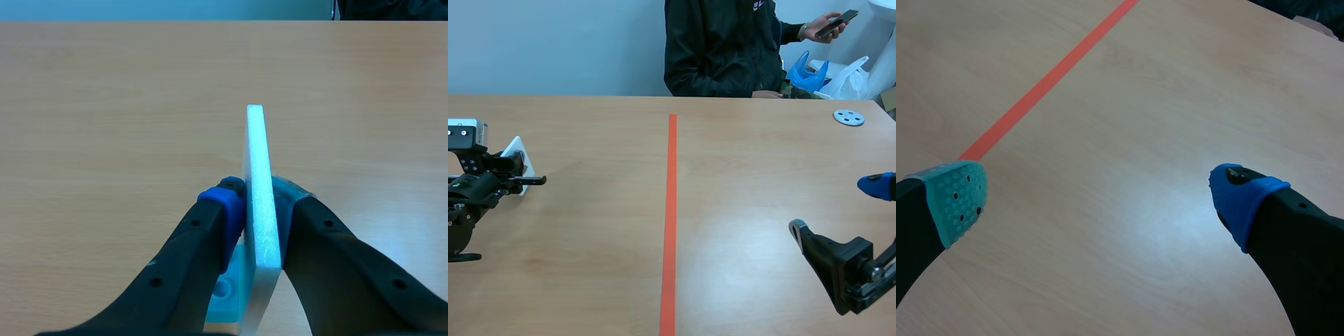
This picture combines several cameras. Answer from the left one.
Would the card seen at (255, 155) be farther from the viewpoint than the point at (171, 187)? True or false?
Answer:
False.
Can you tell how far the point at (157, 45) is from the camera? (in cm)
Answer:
36.6 centimetres.
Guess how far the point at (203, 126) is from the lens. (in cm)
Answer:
26.6 centimetres.
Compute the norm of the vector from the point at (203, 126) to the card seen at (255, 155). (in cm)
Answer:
16.4 centimetres.
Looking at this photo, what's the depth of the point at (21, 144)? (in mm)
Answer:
262 millimetres.
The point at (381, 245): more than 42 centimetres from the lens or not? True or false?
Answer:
False.
